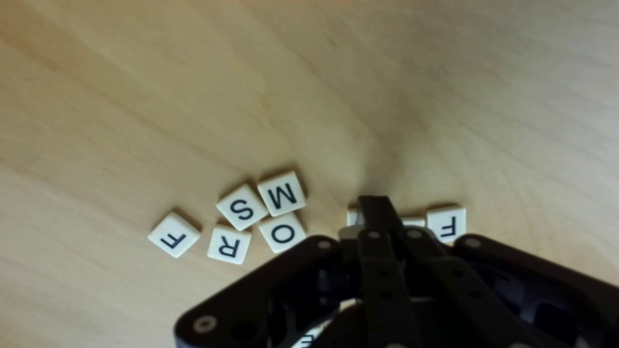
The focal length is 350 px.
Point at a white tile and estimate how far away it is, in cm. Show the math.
Location: (175, 235)
Endpoints: (159, 224), (189, 247)
Size in the image = √((189 − 159)² + (247 − 224)²) = 38 px
Real size ≈ 1.8 cm
Depth = focal length × real size / size in the image = 350 × 1.8 / 38 = 16.6 cm
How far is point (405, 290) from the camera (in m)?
0.091
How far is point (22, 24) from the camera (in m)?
0.136
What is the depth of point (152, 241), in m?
0.173
